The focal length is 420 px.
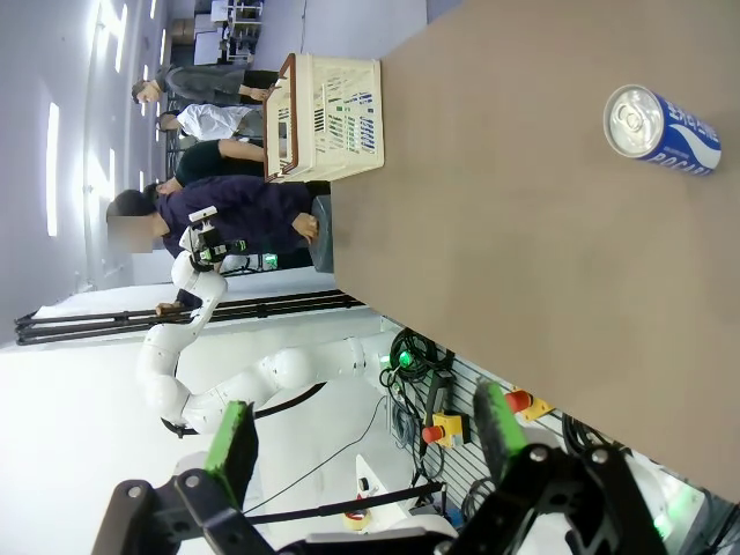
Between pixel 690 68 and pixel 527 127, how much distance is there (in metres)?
0.24

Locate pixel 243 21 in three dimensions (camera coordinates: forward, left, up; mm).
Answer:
(5709, 2072, 4373)

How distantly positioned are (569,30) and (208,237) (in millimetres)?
989

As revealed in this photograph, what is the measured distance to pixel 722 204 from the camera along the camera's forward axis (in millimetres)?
270

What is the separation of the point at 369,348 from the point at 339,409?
1.19 metres

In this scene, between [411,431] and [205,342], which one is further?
[205,342]

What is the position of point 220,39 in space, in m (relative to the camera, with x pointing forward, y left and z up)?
(5.857, 2.497, 4.139)

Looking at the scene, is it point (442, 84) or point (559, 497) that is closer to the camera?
point (559, 497)

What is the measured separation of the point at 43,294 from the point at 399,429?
275.2 cm

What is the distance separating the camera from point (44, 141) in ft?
7.75

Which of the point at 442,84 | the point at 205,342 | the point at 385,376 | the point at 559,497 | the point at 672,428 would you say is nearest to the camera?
the point at 559,497

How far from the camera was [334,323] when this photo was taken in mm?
2128

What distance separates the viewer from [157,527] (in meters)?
0.10

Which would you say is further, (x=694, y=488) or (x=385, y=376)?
(x=385, y=376)

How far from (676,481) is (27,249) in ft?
10.89

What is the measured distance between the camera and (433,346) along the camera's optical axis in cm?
104.1

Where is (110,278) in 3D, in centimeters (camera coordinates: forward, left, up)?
(411.8, 293.9, 9.0)

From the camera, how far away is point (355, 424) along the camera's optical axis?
89.06 inches

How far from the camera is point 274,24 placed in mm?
5218

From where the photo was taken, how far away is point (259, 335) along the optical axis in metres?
1.99

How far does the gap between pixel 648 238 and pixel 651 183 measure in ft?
0.18

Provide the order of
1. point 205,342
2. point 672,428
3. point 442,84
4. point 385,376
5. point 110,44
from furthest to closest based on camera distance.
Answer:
point 110,44, point 205,342, point 385,376, point 442,84, point 672,428

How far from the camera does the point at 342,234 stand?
1187 millimetres
